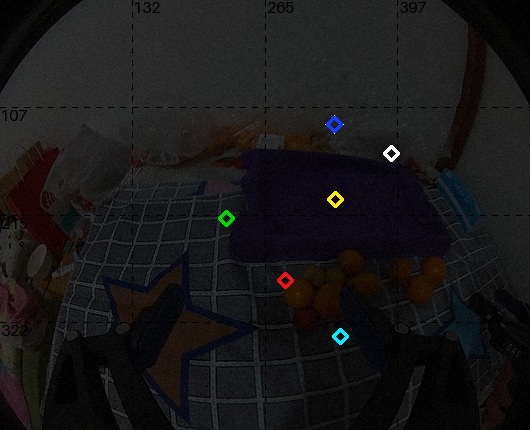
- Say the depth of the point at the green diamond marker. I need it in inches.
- 10.9 inches, roughly.
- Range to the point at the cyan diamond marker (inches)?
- I'd say 7.1 inches.
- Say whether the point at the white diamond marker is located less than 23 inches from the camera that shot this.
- yes
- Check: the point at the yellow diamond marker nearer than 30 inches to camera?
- yes
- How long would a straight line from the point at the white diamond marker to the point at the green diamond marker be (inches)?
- Roughly 15.1 inches.
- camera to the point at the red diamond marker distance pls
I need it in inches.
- 8.9 inches or so.
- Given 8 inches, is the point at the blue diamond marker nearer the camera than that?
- no
